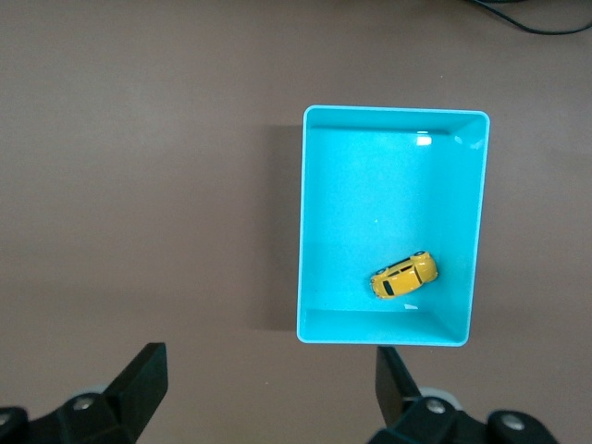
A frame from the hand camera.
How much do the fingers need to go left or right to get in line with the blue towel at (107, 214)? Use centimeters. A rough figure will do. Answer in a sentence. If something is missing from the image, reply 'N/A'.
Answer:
N/A
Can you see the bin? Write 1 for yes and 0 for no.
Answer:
1
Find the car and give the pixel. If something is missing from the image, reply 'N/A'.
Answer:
(404, 276)
